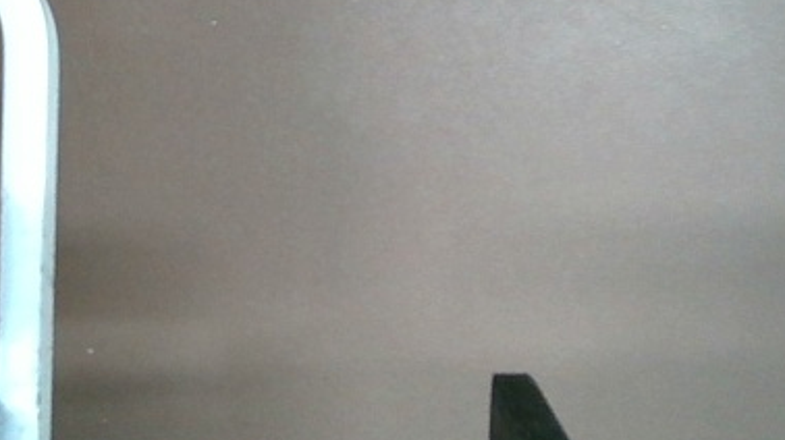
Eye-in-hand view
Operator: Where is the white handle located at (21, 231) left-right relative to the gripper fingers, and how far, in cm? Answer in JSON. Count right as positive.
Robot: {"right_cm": -3.8}
